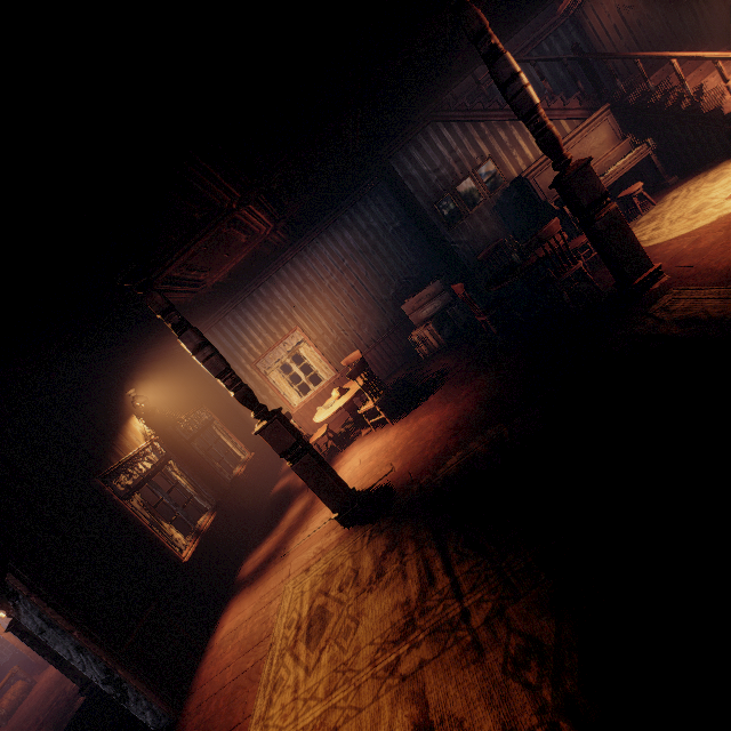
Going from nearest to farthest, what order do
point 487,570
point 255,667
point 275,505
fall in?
1. point 487,570
2. point 255,667
3. point 275,505

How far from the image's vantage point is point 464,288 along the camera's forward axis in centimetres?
578

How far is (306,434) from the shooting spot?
7312mm

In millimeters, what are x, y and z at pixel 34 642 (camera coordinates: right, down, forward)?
(-4948, 4144, 5469)

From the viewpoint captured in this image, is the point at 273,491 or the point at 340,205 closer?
the point at 273,491

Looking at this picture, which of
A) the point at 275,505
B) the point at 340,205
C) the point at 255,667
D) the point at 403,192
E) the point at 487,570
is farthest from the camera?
the point at 340,205

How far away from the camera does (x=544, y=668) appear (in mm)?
1889

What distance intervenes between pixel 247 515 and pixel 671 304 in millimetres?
7107

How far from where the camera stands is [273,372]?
9.29 meters

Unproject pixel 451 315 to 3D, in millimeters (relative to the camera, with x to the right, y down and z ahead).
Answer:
(1888, -1087, 8000)

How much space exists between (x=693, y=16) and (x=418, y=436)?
344 inches

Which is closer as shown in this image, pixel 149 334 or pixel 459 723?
pixel 459 723

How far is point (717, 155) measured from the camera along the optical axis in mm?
6219

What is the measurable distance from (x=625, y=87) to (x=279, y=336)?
877cm

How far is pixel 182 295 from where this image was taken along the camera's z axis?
6129 millimetres

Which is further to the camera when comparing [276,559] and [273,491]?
[273,491]

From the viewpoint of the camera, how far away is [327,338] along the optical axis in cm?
923

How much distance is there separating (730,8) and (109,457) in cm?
1197

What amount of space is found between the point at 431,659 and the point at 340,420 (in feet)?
22.0

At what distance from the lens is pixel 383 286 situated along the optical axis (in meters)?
9.05

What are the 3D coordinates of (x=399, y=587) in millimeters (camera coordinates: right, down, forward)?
(282, 1857, 3055)

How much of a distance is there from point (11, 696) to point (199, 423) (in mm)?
12561

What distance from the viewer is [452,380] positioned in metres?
6.11
